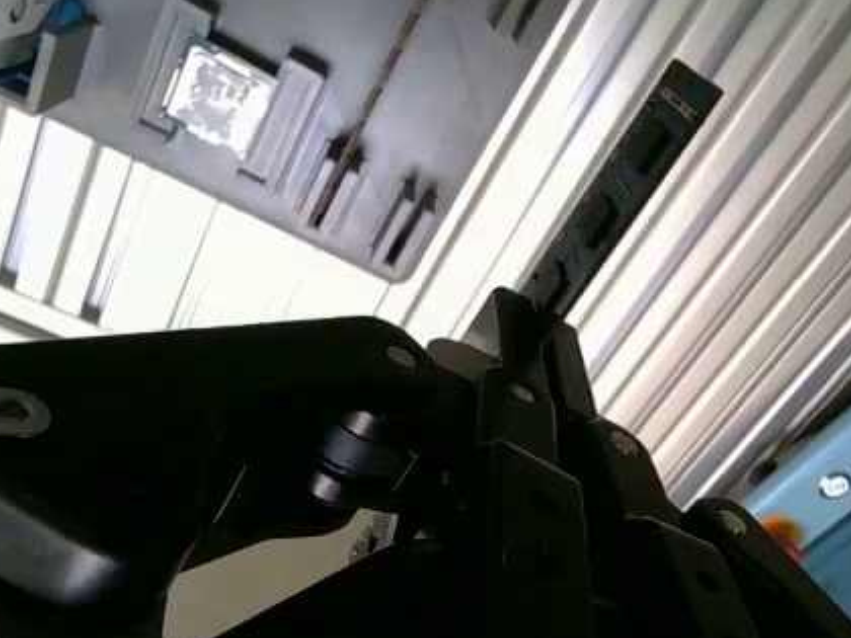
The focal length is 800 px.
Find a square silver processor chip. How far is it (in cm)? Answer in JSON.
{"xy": [217, 98], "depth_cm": 32.0}
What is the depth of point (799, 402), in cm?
43.2
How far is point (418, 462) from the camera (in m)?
0.11
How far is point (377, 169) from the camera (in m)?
0.35
